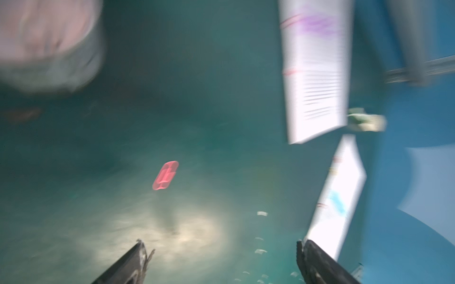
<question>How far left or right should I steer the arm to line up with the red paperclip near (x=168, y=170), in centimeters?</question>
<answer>Left by 5.7 centimeters</answer>
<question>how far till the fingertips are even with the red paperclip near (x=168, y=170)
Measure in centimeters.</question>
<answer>Approx. 7.6 centimeters</answer>
